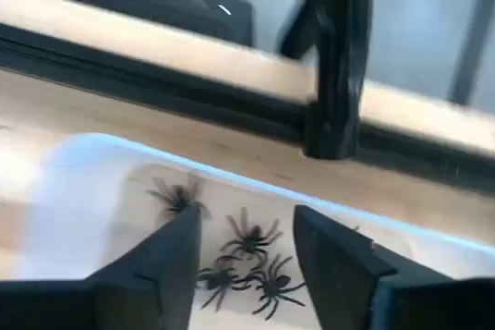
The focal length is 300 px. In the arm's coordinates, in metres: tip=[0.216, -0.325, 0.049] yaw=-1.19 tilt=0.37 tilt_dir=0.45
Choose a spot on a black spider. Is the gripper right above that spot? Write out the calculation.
Black spider: at (250, 241)
Spot straight below the gripper: (244, 200)
Error right in the image ≈ 0.003 m
Error up in the image ≈ -0.023 m
Image right, in the arm's axes = (cos(yaw), sin(yaw)) = (cos(-1.19), sin(-1.19)) = (0.372, -0.928)
Image up, in the arm's axes = (-sin(yaw), cos(yaw)) = (0.928, 0.372)
Move = error right × image right + error up × image up = 0.003 × (0.372, -0.928) + (-0.023) × (0.928, 0.372) = (-0.020, -0.011) m
Goal = tip + move = (0.216, -0.325) + (-0.020, -0.011) = (0.196, -0.336) m
Distance to move = √((-0.020)² + (-0.011)²) = 0.023 m
Lined up (within 0.02 m)? 0.023 ≥ 0.02, so no
